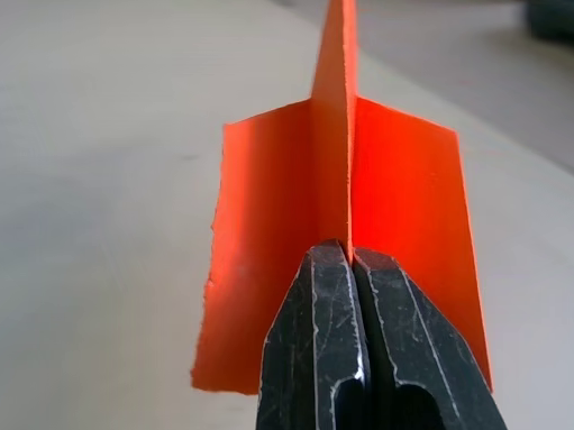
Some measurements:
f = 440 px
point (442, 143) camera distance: 5in
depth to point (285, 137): 5in
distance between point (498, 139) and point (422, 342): 8in
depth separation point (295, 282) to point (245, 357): 1in
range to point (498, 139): 9in
